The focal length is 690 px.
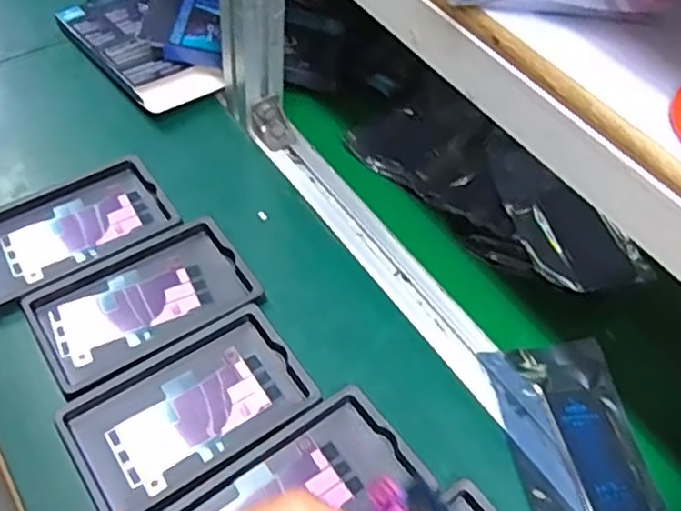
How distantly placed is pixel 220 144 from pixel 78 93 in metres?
0.145

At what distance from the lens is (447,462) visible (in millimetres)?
465

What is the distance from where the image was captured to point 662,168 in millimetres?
335

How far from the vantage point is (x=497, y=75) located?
15.84 inches

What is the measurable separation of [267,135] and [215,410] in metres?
0.270

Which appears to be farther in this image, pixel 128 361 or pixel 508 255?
pixel 508 255

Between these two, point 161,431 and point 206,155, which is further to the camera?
point 206,155

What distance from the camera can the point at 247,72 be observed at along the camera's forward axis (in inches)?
23.34

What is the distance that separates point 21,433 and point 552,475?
0.355 meters

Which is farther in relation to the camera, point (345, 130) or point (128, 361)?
point (345, 130)

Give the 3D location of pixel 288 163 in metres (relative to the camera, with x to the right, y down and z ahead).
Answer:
(-0.047, -0.084, 0.625)

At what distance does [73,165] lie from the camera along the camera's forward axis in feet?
1.900

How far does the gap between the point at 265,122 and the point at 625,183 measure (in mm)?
354

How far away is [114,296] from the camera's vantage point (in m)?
0.522

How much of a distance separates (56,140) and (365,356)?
0.336 m

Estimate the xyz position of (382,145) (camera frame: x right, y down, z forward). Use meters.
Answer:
(0.041, -0.108, 0.671)

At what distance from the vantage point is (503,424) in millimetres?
481

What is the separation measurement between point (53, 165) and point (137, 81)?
0.387 ft

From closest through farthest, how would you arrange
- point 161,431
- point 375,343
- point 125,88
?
point 161,431, point 375,343, point 125,88

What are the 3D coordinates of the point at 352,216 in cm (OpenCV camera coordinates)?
(1.0, -3.4, 60.1)

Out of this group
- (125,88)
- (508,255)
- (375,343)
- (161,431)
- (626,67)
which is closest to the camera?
(626,67)

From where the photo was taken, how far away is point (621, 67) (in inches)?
15.45

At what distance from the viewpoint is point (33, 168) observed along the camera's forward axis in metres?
0.579
